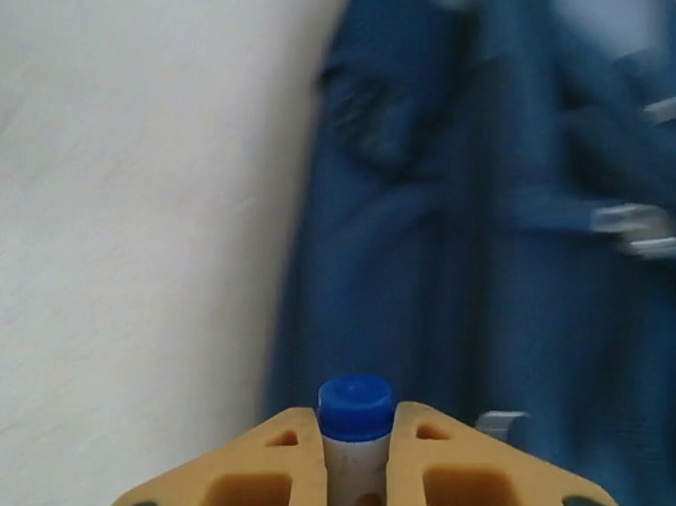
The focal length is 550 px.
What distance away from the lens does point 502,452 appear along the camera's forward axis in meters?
0.074

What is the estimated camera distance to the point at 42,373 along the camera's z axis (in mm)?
205

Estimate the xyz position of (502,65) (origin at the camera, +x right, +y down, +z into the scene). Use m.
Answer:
(0.066, -0.075, 0.215)

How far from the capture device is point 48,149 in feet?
0.706

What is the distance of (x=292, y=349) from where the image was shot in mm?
196

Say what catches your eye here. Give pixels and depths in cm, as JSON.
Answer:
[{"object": "blue-capped marker", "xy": [355, 409], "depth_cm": 8.2}, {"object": "student bag", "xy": [536, 226], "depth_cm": 17.9}]

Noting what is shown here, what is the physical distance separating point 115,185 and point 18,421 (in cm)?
9.5

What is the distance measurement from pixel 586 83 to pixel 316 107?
0.128 metres

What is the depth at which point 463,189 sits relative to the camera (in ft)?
0.670

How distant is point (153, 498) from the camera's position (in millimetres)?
66

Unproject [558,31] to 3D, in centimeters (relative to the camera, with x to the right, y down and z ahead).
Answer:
(10.2, -10.2, 24.6)

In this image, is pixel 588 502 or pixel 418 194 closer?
pixel 588 502

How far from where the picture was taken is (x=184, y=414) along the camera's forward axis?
0.742 feet

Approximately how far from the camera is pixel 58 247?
0.213 metres

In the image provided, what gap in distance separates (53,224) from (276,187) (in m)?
0.095

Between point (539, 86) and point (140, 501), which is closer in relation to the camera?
point (140, 501)
